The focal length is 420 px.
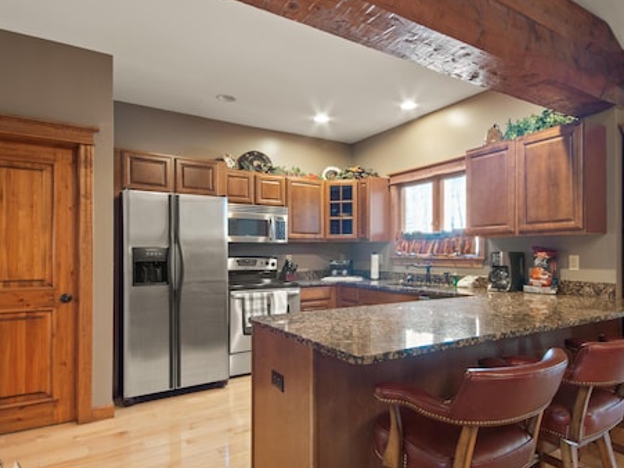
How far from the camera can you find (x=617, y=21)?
270cm

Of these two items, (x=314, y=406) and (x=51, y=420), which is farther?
(x=51, y=420)

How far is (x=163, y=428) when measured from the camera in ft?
10.2

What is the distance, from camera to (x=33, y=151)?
10.7ft

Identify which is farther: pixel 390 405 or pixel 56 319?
pixel 56 319

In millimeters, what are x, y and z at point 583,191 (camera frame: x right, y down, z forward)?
(1887, -292, 2738)

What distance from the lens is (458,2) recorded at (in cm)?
199

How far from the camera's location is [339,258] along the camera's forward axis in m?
5.74

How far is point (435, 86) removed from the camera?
12.7ft

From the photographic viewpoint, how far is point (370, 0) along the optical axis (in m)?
1.71

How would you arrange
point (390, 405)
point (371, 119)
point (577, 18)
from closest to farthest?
point (390, 405) < point (577, 18) < point (371, 119)

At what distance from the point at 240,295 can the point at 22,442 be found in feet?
6.39

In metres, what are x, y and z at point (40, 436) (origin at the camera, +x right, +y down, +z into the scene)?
(-1.88, 1.42, 3.04)

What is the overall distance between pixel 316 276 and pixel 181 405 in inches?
95.3

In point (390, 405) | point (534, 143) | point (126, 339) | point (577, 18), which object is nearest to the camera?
point (390, 405)

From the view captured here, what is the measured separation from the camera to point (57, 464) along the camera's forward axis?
103 inches

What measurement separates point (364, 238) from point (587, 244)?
2.55m

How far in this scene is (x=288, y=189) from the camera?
16.4 ft

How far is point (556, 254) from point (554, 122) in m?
1.04

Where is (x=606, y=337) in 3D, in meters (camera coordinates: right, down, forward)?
(1.73, 0.61, 2.28)

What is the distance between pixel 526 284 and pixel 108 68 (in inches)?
149

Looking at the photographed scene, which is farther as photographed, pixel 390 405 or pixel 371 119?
pixel 371 119

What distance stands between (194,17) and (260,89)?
4.04 ft
